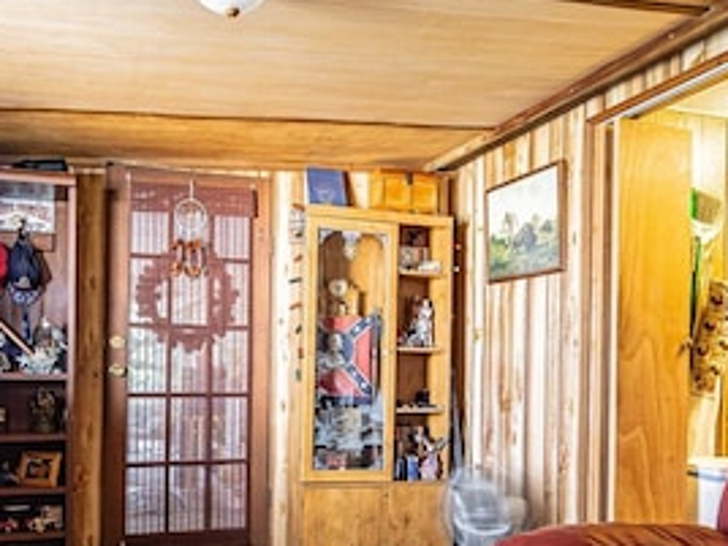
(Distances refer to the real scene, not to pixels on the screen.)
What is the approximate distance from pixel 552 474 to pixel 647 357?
0.67m

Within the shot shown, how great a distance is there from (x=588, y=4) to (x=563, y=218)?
111 centimetres

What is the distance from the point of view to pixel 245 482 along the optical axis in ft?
13.7

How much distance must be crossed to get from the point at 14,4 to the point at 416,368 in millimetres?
2729

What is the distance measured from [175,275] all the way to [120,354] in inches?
20.3

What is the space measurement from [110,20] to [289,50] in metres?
0.59

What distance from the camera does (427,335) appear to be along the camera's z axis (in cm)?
428

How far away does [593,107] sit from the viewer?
10.7ft

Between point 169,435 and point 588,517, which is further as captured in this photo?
point 169,435

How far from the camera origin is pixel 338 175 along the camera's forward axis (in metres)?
4.35

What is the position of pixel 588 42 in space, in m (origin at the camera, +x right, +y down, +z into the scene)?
(0.76, -0.76, 2.80)

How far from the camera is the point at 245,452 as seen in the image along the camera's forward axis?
421 centimetres

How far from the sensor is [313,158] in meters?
4.27

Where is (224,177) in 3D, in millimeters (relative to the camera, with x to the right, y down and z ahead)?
(-779, -500, 4367)

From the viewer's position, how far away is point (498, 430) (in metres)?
3.87

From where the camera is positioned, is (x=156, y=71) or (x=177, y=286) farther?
(x=177, y=286)

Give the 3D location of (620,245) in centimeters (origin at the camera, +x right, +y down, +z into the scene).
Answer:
(100, -9, 313)

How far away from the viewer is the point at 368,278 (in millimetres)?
4248

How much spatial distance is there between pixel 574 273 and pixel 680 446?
831 millimetres

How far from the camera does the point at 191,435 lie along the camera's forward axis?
13.5ft

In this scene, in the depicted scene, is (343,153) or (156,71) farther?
(343,153)
